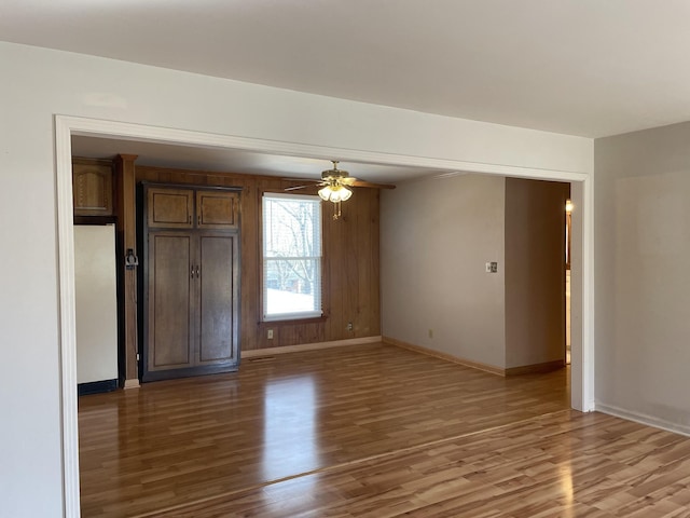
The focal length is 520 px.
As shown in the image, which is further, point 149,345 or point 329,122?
point 149,345

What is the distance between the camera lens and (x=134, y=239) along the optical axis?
546 centimetres

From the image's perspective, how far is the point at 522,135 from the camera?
4145 millimetres

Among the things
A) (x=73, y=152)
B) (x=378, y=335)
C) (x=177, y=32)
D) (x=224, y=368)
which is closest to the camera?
(x=177, y=32)

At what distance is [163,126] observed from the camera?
8.91 feet

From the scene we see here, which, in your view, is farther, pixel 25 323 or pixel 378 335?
pixel 378 335

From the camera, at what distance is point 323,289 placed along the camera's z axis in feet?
24.8

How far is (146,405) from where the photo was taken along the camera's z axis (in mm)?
4848

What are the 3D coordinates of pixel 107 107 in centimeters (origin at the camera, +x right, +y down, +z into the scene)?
(-117, -75, 258)

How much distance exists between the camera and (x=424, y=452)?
368 cm

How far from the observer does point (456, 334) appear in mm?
6590

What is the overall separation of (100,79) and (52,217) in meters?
0.72

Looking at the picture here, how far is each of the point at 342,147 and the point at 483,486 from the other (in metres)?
2.23

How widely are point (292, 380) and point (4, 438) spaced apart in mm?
3566

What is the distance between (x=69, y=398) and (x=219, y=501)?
104cm

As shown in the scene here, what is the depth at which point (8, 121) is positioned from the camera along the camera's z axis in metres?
2.37

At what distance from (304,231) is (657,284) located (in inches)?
178

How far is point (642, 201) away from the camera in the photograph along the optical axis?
13.9 feet

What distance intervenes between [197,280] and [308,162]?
182cm

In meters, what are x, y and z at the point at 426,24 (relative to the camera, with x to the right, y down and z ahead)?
(0.34, -0.97, 2.17)

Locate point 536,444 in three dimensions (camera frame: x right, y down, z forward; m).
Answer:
(1.40, 1.36, 3.84)

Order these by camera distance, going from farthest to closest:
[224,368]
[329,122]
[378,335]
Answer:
1. [378,335]
2. [224,368]
3. [329,122]

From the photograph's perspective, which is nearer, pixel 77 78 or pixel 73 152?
pixel 77 78
